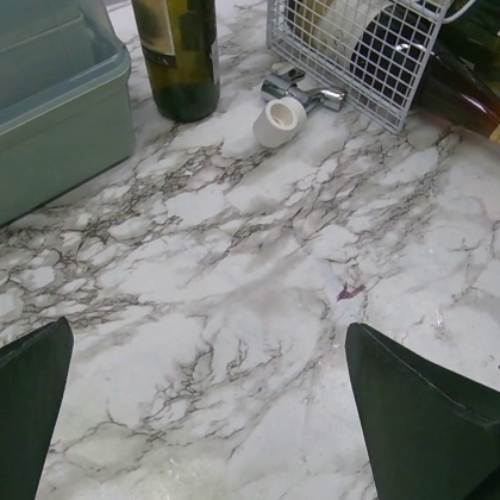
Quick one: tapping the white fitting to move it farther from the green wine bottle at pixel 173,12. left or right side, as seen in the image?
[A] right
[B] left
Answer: [B] left
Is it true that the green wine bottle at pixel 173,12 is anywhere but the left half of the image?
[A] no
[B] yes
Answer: [A] no
